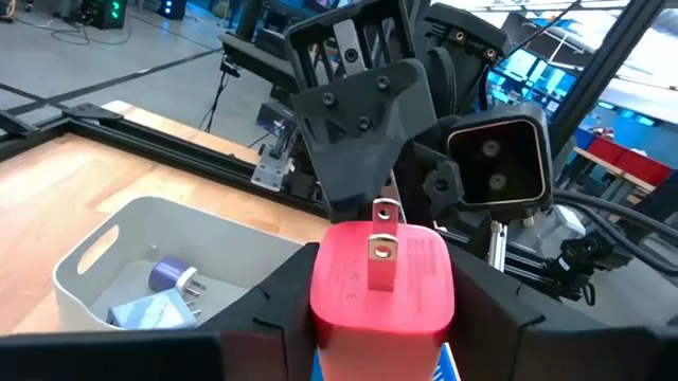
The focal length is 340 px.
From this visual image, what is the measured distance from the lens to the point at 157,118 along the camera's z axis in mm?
665

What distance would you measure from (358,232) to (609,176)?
4459 millimetres

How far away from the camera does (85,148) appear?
49.7 centimetres

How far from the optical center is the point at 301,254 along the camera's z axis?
0.095 m

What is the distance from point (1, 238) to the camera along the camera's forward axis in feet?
1.073

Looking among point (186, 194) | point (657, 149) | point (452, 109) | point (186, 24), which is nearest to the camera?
point (452, 109)

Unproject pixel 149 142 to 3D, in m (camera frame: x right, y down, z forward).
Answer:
(-0.315, -0.085, 0.560)

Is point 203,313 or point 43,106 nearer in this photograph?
point 203,313

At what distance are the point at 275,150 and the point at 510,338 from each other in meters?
0.654

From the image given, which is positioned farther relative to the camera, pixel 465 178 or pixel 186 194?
pixel 186 194

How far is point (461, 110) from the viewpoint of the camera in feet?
0.757

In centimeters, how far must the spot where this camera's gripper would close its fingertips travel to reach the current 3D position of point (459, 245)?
62.0

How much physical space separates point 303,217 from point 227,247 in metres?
0.216

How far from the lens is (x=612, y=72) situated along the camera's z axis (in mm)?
509

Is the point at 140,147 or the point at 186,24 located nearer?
the point at 140,147

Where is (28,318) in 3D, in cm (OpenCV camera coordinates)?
(-25.6, 10.1, 27.7)

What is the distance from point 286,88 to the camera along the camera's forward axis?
36.68 inches

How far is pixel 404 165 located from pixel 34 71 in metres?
3.205

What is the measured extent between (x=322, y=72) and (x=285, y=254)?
25.0 centimetres

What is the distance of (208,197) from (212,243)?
17.2 cm

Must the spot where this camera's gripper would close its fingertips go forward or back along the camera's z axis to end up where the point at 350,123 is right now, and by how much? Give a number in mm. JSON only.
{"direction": "forward", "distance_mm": 37}

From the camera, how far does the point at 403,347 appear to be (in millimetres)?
75

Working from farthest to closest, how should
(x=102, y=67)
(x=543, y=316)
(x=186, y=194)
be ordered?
1. (x=102, y=67)
2. (x=186, y=194)
3. (x=543, y=316)

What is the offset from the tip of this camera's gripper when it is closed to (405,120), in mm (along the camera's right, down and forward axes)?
(15, -49, 29)

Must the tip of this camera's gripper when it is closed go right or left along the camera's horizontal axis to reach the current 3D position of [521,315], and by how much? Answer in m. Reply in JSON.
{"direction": "right", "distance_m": 0.022}

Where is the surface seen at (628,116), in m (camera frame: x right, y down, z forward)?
(3.137, -0.844, 3.709)

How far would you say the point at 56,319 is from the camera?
285 mm
